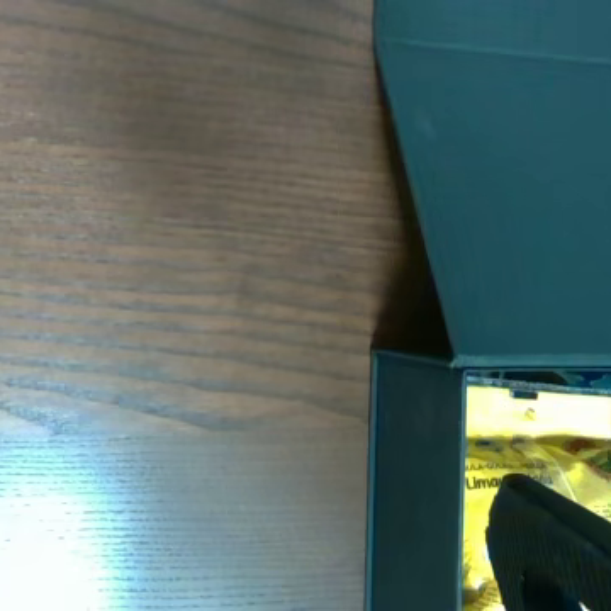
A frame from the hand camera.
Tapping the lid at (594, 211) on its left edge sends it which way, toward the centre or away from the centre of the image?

away from the centre

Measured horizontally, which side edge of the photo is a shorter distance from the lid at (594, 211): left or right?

right

